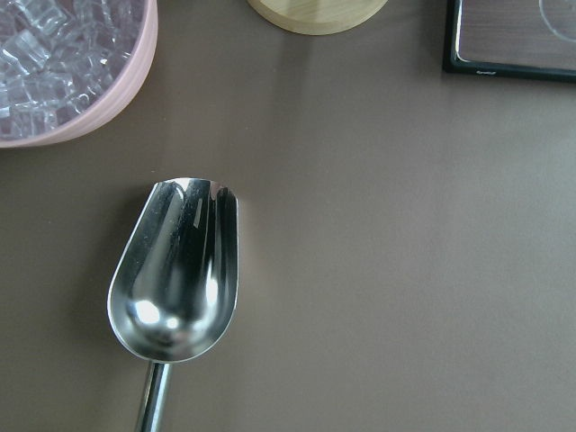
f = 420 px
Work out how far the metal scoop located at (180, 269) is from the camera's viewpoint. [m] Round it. 0.34 m
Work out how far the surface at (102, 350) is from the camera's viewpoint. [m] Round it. 0.36 m
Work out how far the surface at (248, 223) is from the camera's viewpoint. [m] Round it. 0.36 m
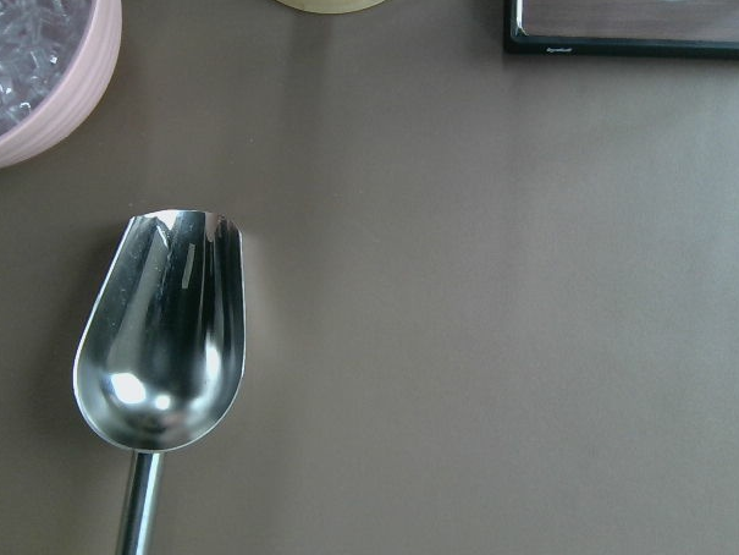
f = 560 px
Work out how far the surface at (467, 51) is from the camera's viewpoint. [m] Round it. 0.37 m
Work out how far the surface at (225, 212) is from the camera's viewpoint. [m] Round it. 0.37 m
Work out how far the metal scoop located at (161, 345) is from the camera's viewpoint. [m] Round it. 0.34 m
